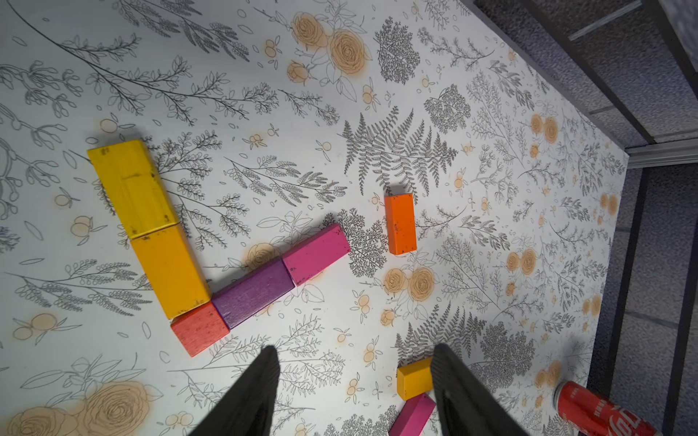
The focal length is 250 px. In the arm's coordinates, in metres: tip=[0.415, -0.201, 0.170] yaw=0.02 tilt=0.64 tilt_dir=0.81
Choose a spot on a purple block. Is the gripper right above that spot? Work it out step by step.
Purple block: at (253, 292)
Where the gripper would land: (281, 274)
Offset right in the image ≈ -0.023 m
Offset up in the image ≈ -0.012 m
Image right, in the arm's axes = (cos(yaw), sin(yaw)) = (cos(0.02), sin(0.02)) = (1.000, 0.020)
Image up, in the arm's axes = (-sin(yaw), cos(yaw)) = (-0.020, 1.000)
Move = offset right · image right + offset up · image up = -0.023 · (1.000, 0.020) + (-0.012) · (-0.020, 1.000) = (-0.023, -0.012) m
New position = tip + move = (0.415, -0.201) + (-0.023, -0.012) = (0.392, -0.213) m
Distance to move = √((-0.023)² + (-0.012)²) = 0.026 m
Lined up (within 0.02 m)? 0.026 ≥ 0.02, so no
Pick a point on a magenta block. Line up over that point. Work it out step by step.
Magenta block: at (315, 253)
Where the gripper would land: (281, 274)
Offset right in the image ≈ 0.029 m
Offset up in the image ≈ 0.015 m
Image right, in the arm's axes = (cos(yaw), sin(yaw)) = (cos(0.02), sin(0.02)) = (1.000, 0.020)
Image up, in the arm's axes = (-sin(yaw), cos(yaw)) = (-0.020, 1.000)
Move = offset right · image right + offset up · image up = 0.029 · (1.000, 0.020) + 0.015 · (-0.020, 1.000) = (0.029, 0.016) m
New position = tip + move = (0.415, -0.201) + (0.029, 0.016) = (0.444, -0.185) m
Distance to move = √(0.029² + 0.016²) = 0.033 m
Lined up before the move (within 0.02 m)? 0.033 ≥ 0.02, so no
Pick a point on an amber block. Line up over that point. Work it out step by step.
Amber block: at (170, 271)
Where the gripper would land: (281, 274)
Offset right in the image ≈ -0.079 m
Offset up in the image ≈ 0.011 m
Image right, in the arm's axes = (cos(yaw), sin(yaw)) = (cos(0.02), sin(0.02)) = (1.000, 0.020)
Image up, in the arm's axes = (-sin(yaw), cos(yaw)) = (-0.020, 1.000)
Move = offset right · image right + offset up · image up = -0.079 · (1.000, 0.020) + 0.011 · (-0.020, 1.000) = (-0.079, 0.009) m
New position = tip + move = (0.415, -0.201) + (-0.079, 0.009) = (0.336, -0.192) m
Distance to move = √((-0.079)² + 0.009²) = 0.080 m
Lined up before the move (within 0.02 m)? 0.080 ≥ 0.02, so no
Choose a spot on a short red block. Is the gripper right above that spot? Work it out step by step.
Short red block: at (199, 328)
Where the gripper would land: (281, 274)
Offset right in the image ≈ -0.062 m
Offset up in the image ≈ -0.033 m
Image right, in the arm's axes = (cos(yaw), sin(yaw)) = (cos(0.02), sin(0.02)) = (1.000, 0.020)
Image up, in the arm's axes = (-sin(yaw), cos(yaw)) = (-0.020, 1.000)
Move = offset right · image right + offset up · image up = -0.062 · (1.000, 0.020) + (-0.033) · (-0.020, 1.000) = (-0.061, -0.034) m
New position = tip + move = (0.415, -0.201) + (-0.061, -0.034) = (0.354, -0.235) m
Distance to move = √((-0.061)² + (-0.034)²) = 0.070 m
Lined up (within 0.02 m)? 0.070 ≥ 0.02, so no
